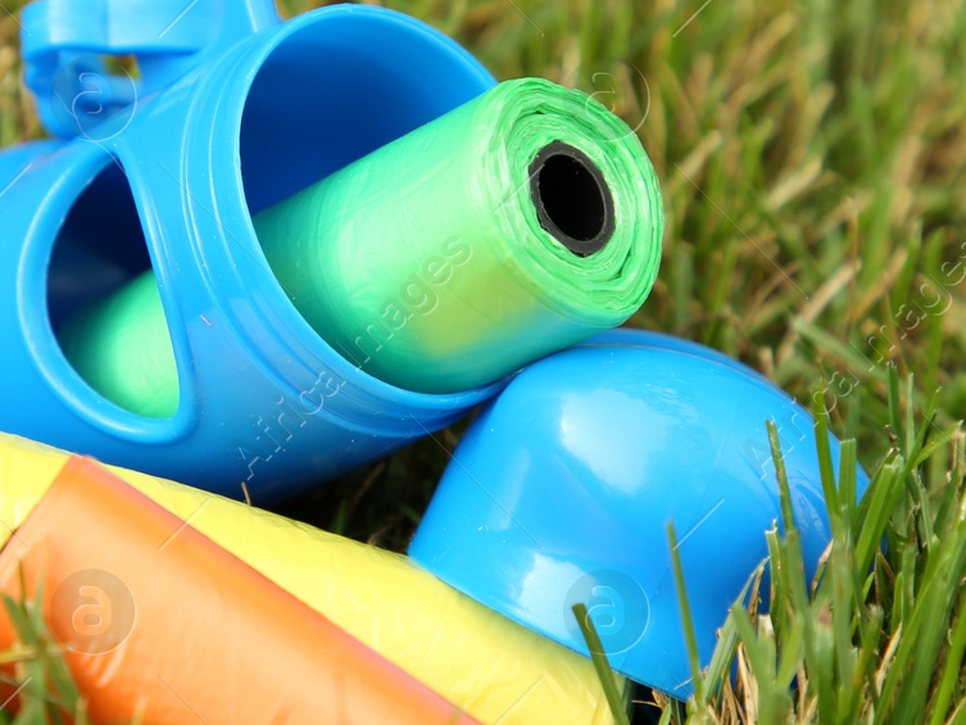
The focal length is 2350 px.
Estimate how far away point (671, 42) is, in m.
0.247
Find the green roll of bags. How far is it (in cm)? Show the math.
Position in the image: (432, 250)
Opposite edges: (72, 362), (654, 181)
Size in pixels = √((654 − 72)² + (362 − 181)²) = 609 px
Real size ≈ 4.9 cm
Distance from the camera = focal length × real size / size in pixels = 2350 × 4.9 / 609 = 18.9 cm
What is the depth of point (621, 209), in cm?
19.2
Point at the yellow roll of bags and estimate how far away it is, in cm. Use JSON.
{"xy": [335, 592], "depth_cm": 18.8}
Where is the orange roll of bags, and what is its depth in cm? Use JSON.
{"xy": [285, 708], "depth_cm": 17.7}
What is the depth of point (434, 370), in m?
0.193
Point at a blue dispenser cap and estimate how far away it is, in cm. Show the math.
Position in the image: (626, 497)
Opposite edges: (412, 554), (831, 444)
Size in pixels = √((831 − 412)² + (554 − 444)²) = 433 px
Real size ≈ 3.5 cm
Distance from the camera = focal length × real size / size in pixels = 2350 × 3.5 / 433 = 19.0 cm
